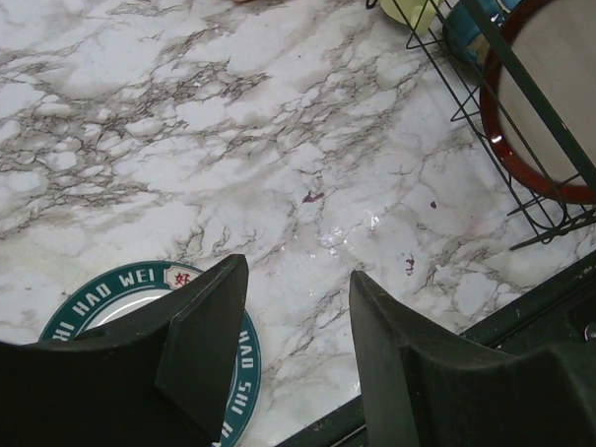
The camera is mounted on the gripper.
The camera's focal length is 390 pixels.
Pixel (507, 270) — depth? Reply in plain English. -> Seen from the camera, pixel (507, 270) lies at a depth of 44.4 centimeters.
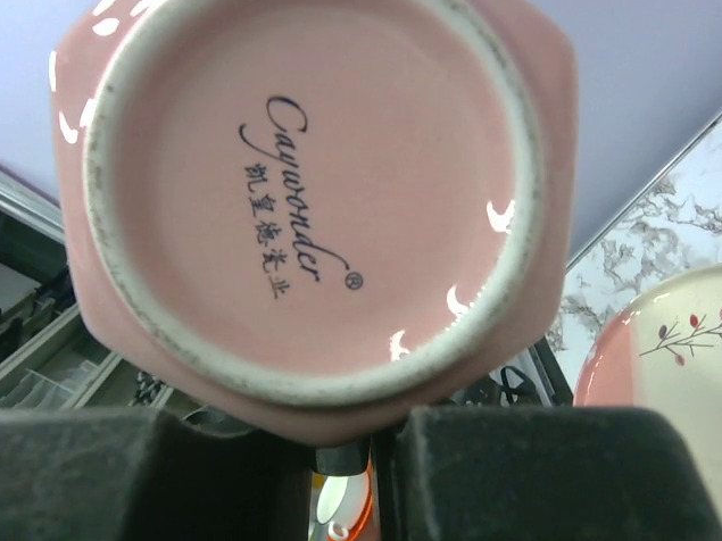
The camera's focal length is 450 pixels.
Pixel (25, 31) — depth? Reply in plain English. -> Seen from the camera, pixel (25, 31) lies at a depth of 58.0 centimeters.
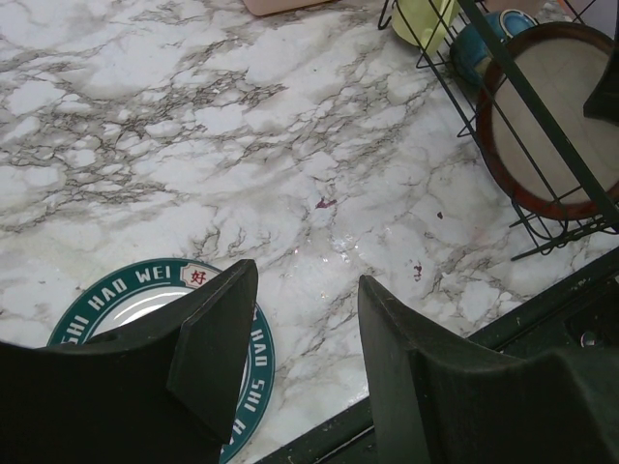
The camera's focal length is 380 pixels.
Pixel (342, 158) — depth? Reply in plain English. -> Seen from the camera, pixel (342, 158) lies at a depth of 47.4 centimeters.
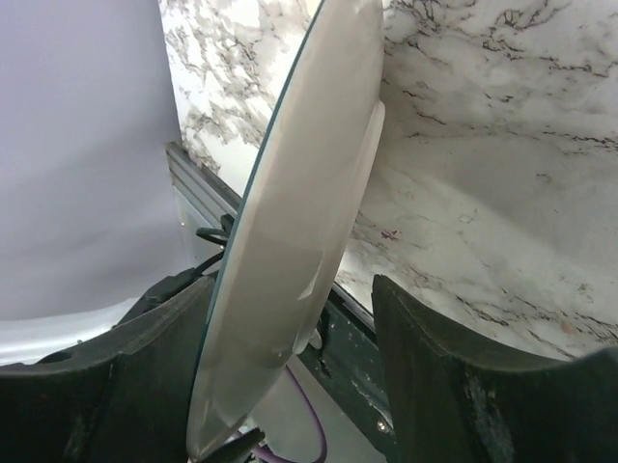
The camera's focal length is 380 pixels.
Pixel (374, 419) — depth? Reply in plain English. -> Seen from the camera, pixel (374, 419) lies at a depth of 33.7 centimeters.
